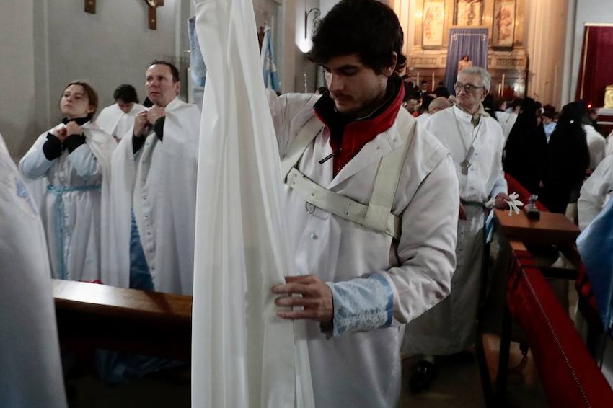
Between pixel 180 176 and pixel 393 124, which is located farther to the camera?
pixel 180 176

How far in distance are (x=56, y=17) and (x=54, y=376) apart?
3790 millimetres

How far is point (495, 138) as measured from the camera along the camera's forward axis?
3.30 metres

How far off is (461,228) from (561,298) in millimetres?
913

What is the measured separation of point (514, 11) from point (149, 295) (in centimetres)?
1662

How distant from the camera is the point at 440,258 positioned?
4.02 feet

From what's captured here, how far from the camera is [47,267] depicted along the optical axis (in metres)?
1.90

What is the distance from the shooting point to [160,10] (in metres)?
5.92

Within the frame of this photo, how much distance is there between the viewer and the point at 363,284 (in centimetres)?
114

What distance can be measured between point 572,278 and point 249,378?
2243 mm

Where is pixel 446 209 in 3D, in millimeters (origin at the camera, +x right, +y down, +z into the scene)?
(374, 12, 1241)

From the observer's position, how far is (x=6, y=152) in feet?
6.12

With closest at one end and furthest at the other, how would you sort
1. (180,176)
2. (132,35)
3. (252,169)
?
(252,169), (180,176), (132,35)

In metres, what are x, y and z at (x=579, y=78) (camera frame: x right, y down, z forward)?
(6.58, -3.00, 10.60)

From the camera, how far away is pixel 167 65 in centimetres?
309

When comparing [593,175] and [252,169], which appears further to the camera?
[593,175]

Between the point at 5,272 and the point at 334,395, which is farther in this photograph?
the point at 5,272

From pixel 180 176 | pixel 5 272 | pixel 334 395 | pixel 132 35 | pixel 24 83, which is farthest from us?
pixel 132 35

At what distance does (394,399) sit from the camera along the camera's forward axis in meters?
1.45

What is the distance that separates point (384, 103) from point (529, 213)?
2.06 m

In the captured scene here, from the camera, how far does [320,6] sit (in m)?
12.4

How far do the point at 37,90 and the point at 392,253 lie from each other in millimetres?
4147

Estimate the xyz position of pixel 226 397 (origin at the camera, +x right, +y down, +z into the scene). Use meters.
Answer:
(-0.17, 0.42, 1.12)
